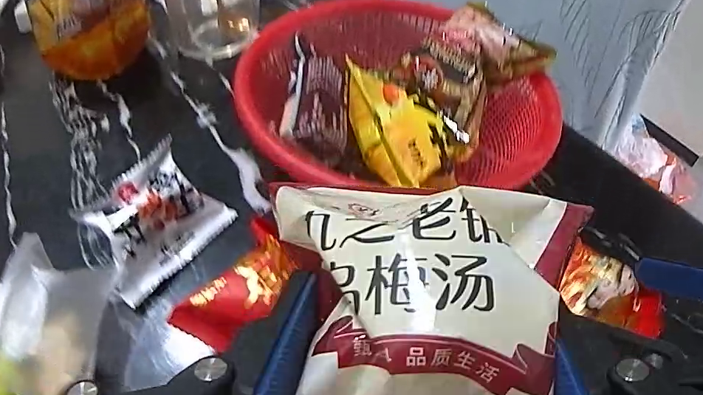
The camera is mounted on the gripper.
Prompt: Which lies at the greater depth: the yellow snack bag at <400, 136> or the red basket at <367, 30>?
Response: That's the red basket.

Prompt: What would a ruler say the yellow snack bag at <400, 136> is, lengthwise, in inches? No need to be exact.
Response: 2 in or so.

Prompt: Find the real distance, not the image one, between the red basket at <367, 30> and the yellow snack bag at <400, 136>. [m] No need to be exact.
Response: Around 0.12 m.

